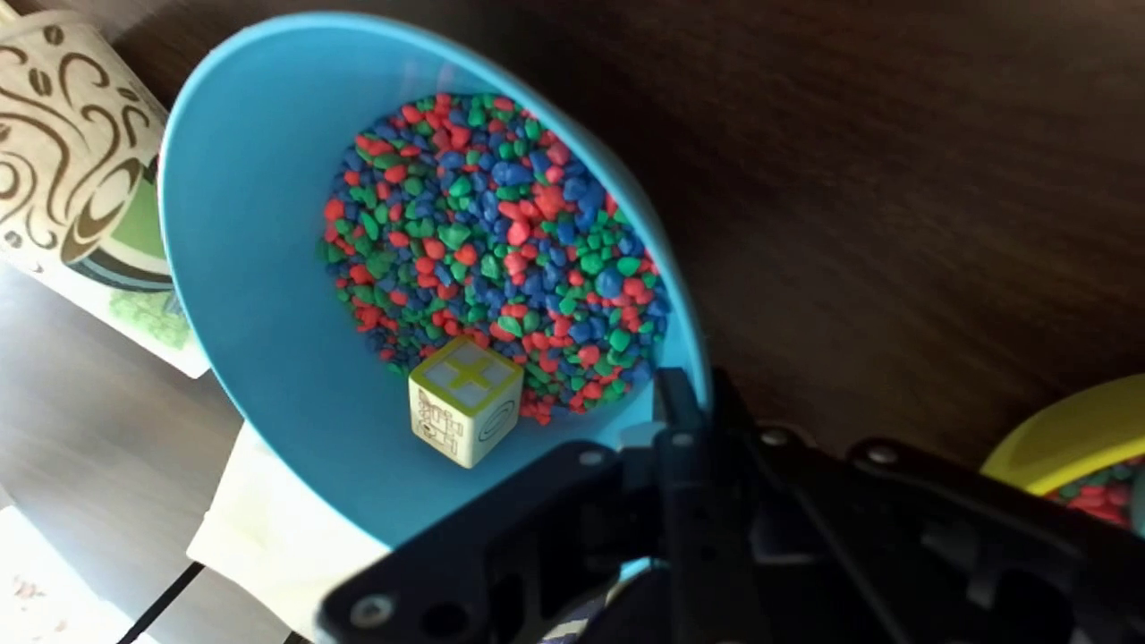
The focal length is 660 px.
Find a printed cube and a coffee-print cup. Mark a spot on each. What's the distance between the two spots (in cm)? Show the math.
Printed cube: at (465, 399), depth ≈ 23.1 cm
Coffee-print cup: at (80, 153), depth ≈ 23.0 cm
Offset across the image ≈ 16.0 cm
Depth offset = 23.1 − 23.0 = 0.1 cm
Distance = √(offset across the image² + depth offset²) = √(16.0² + 0.1²) = 16.0 cm
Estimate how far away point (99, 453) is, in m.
0.410
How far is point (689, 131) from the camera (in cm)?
21.6
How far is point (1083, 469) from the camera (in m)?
0.164
